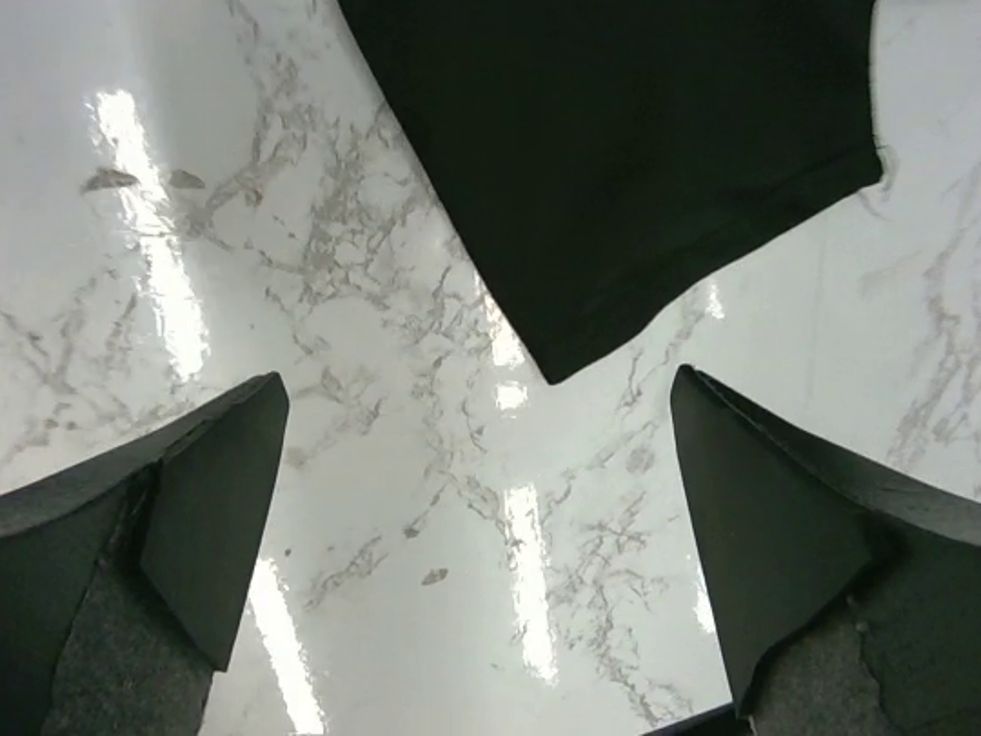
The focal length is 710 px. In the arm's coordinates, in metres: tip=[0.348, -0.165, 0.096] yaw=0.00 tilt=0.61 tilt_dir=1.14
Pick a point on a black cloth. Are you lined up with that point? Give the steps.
Black cloth: at (614, 53)
Spot straight below the gripper: (400, 276)
Error right in the picture ≈ 0.067 m
Error up in the picture ≈ 0.067 m
Picture right, in the arm's axes = (cos(yaw), sin(yaw)) = (cos(0.00), sin(0.00)) = (1.000, 0.000)
Picture up, in the arm's axes = (-sin(yaw), cos(yaw)) = (0.000, 1.000)
Move = error right × picture right + error up × picture up = 0.067 × (1.000, 0.000) + 0.067 × (0.000, 1.000) = (0.067, 0.067) m
Goal = tip + move = (0.348, -0.165) + (0.067, 0.067) = (0.415, -0.098) m
Length of the move = √(0.067² + 0.067²) = 0.095 m
Lined up (within 0.02 m)? 0.095 ≥ 0.02, so no
